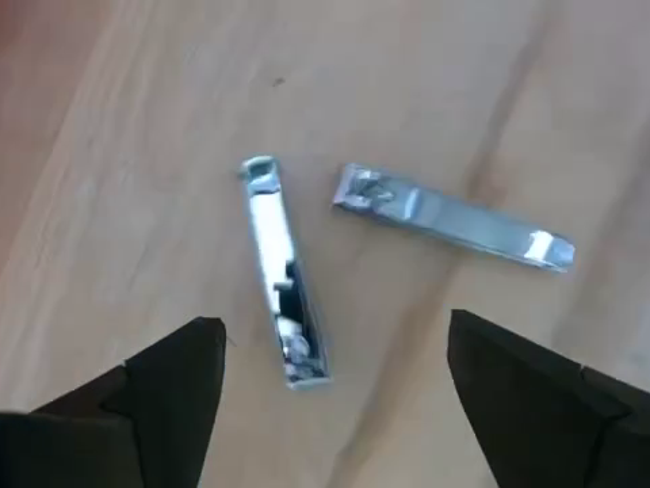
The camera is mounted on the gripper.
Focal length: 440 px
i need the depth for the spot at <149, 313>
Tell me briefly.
Around 0.163 metres.
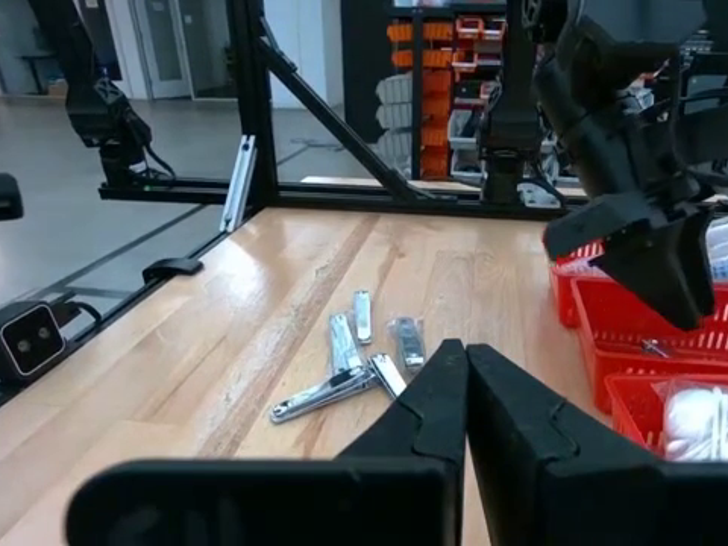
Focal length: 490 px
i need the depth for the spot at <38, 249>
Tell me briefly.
Around 2.700 metres.
